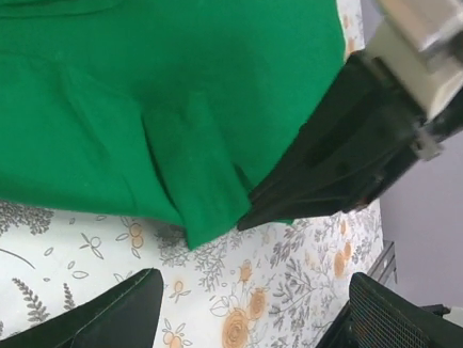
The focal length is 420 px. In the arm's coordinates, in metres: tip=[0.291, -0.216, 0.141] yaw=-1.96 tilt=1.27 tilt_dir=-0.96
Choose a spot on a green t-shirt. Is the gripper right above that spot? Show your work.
Green t-shirt: at (138, 92)
Where the gripper would land: (36, 269)
Offset right in the image: about 0.059 m
Offset up in the image: about 0.112 m
Image right, in the arm's axes = (cos(yaw), sin(yaw)) = (cos(-1.96), sin(-1.96)) = (-0.379, -0.925)
Image up, in the arm's axes = (-sin(yaw), cos(yaw)) = (0.925, -0.379)
Move = offset right * image right + offset up * image up = 0.059 * (-0.379, -0.925) + 0.112 * (0.925, -0.379) = (0.081, -0.097) m
Goal = tip + move = (0.291, -0.216) + (0.081, -0.097) = (0.372, -0.313) m
Distance to move = sqrt(0.081^2 + (-0.097)^2) = 0.126 m
Lined up (within 0.02 m)? 0.126 >= 0.02, so no
